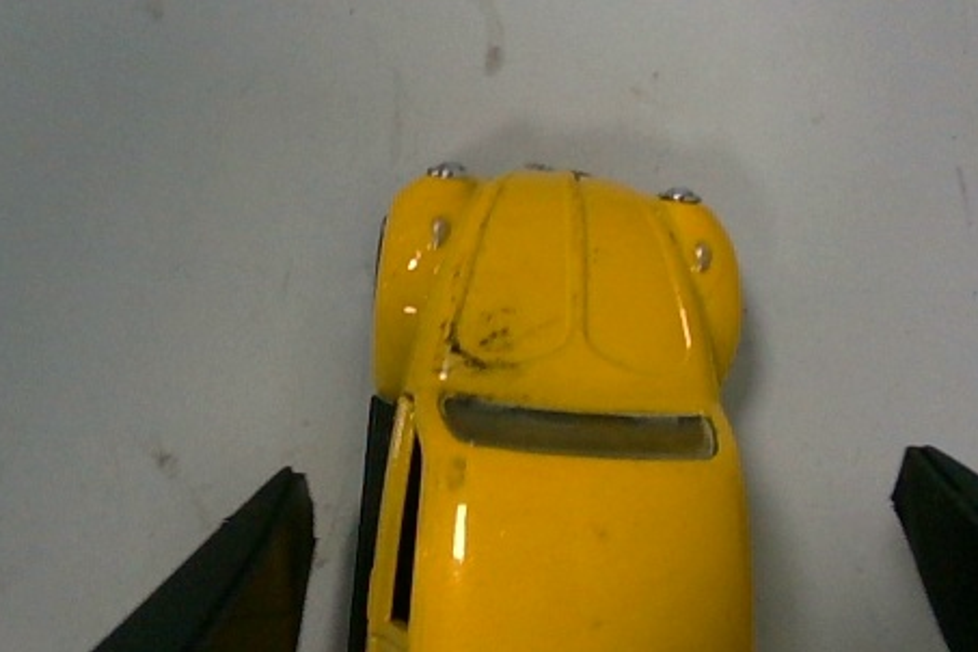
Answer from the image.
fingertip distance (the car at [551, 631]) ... 2 cm
